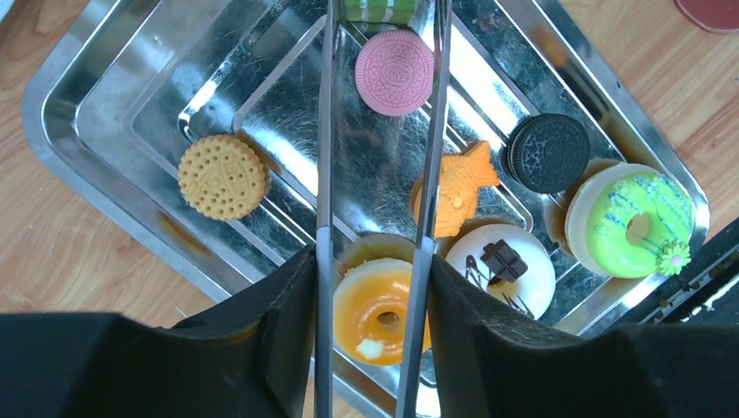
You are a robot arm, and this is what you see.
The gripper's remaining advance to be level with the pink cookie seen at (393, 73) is 0.109 m.
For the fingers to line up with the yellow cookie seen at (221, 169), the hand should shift 0.087 m left.
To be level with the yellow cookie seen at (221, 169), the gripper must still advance 0.070 m.
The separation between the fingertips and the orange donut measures 0.069 m.
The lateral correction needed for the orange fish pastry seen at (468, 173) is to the right.
